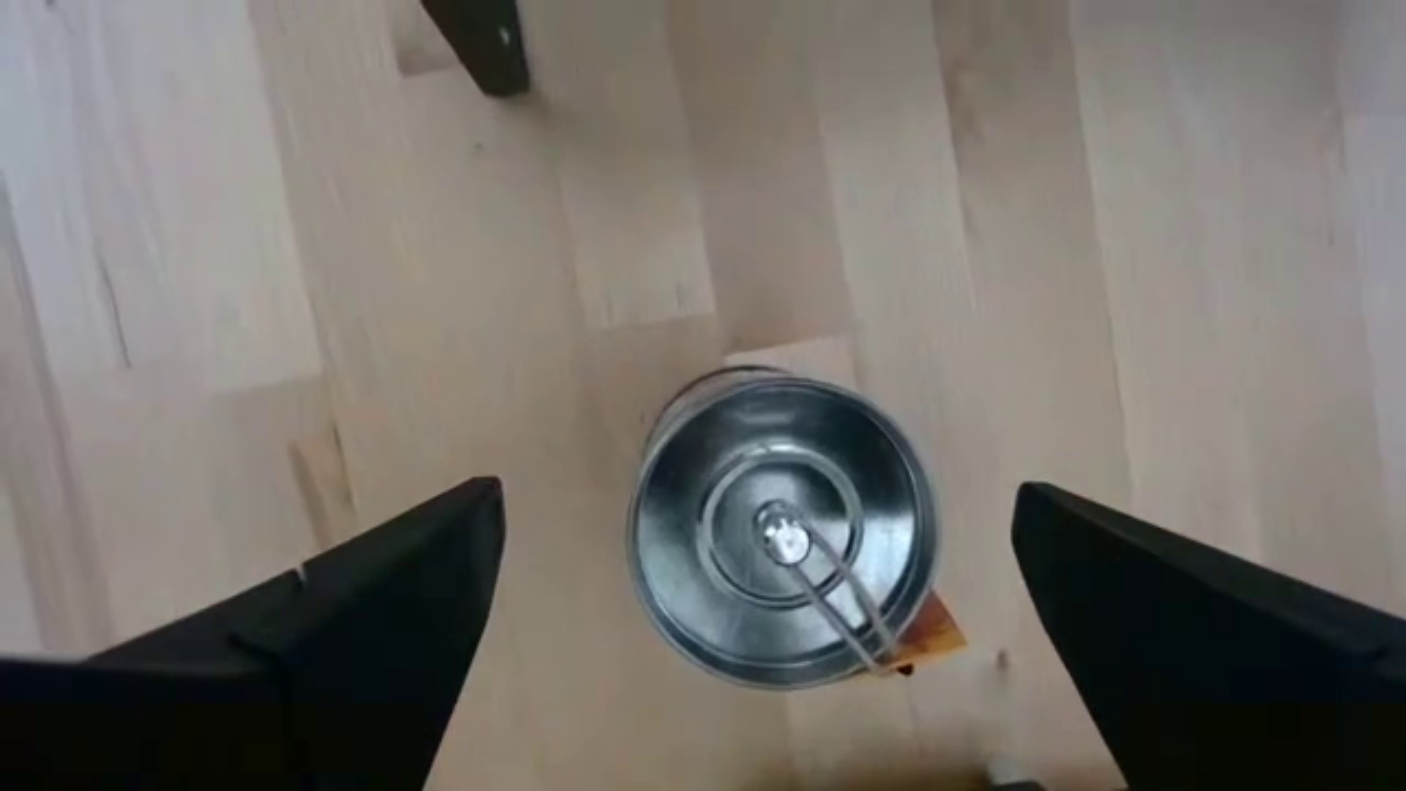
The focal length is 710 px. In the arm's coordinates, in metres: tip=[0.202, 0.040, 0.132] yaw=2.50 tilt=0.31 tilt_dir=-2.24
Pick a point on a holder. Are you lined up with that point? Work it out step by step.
Holder: at (780, 539)
Spot straight below the gripper: (744, 462)
Offset right in the picture ≈ 0.008 m
Offset up in the picture ≈ -0.018 m
Picture right, in the arm's axes = (cos(yaw), sin(yaw)) = (cos(2.50), sin(2.50)) = (-0.801, 0.598)
Picture up, in the arm's axes = (-sin(yaw), cos(yaw)) = (-0.598, -0.801)
Move = offset right × picture right + offset up × picture up = 0.008 × (-0.801, 0.598) + (-0.018) × (-0.598, -0.801) = (0.004, 0.019) m
New position = tip + move = (0.202, 0.040) + (0.004, 0.019) = (0.206, 0.059) m
Distance to move = √(0.004² + 0.019²) = 0.019 m
Lined up (within 0.02 m)? 0.019 < 0.02, so yes
